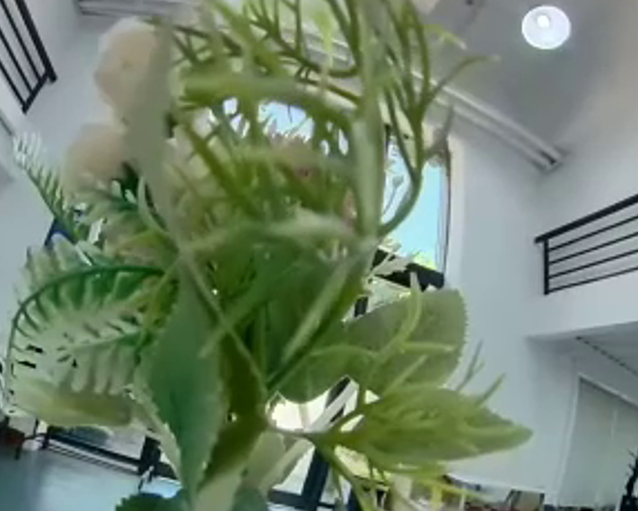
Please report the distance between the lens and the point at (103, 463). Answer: 2141 millimeters
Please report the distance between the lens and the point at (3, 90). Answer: 1994 millimeters
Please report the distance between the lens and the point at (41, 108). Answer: 2807 millimeters
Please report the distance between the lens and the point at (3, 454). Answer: 1441 millimeters
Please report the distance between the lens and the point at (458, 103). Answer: 4236 millimeters
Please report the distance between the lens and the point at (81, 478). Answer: 1673 millimeters
